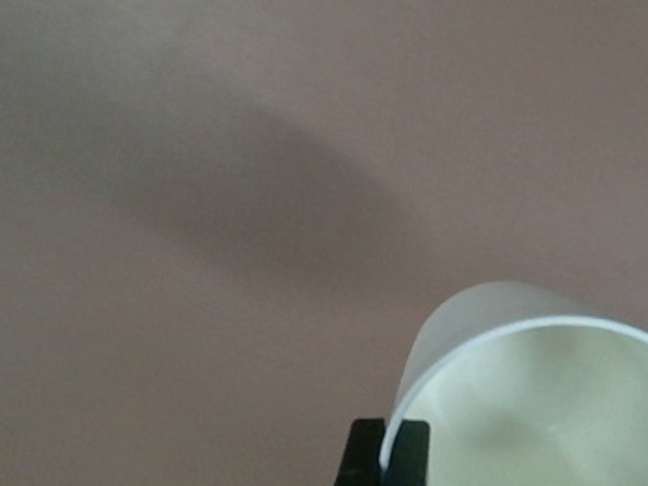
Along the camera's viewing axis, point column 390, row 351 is 346 millimetres out.
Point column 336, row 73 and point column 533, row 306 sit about 207 millimetres from each other.
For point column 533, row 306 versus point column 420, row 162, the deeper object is point column 420, row 162.
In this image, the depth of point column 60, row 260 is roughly 359 millimetres.
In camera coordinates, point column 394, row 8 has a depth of 328 millimetres.
